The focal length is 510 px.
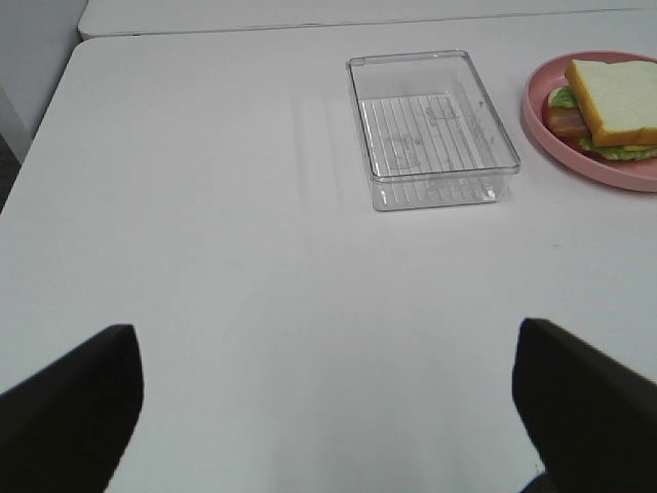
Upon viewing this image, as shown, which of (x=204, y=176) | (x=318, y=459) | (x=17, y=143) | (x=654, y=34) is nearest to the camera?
(x=318, y=459)

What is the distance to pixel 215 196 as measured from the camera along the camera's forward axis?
0.491 metres

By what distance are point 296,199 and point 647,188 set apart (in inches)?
12.88

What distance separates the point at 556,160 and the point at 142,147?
0.430 meters

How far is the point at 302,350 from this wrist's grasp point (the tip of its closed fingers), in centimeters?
27.3

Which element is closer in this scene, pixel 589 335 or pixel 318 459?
pixel 318 459

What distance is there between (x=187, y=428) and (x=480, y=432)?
20.0 cm

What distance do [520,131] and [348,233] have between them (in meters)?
0.235

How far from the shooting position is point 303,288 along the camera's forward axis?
1.384ft

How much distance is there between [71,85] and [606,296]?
0.608 meters

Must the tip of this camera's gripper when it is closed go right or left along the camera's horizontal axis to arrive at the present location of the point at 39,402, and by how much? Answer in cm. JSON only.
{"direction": "left", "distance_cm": 4.6}

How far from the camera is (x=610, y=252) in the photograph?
0.445 metres

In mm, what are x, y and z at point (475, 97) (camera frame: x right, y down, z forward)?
(155, -131, 527)

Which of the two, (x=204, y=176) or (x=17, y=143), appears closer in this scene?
(x=204, y=176)

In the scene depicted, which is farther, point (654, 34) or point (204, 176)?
point (654, 34)

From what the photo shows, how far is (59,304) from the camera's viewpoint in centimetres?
41.4

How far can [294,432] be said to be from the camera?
1.137 ft

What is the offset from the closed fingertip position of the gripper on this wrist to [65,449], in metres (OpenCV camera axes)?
(-0.045, 0.007, -0.033)

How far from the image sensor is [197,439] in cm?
34.5

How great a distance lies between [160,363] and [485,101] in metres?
0.380

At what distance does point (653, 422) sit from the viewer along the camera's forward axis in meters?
0.075

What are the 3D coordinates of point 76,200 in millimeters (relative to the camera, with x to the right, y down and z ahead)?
(-239, -22, 489)

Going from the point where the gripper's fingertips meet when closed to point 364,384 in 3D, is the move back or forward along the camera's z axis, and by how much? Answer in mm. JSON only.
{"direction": "forward", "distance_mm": 247}

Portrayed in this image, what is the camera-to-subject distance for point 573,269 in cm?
43.3

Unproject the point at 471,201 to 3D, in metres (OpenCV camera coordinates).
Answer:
(0.137, -0.021, 0.480)

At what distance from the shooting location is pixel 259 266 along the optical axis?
1.433ft

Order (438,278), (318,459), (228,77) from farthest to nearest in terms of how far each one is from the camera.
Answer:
(228,77) > (438,278) > (318,459)
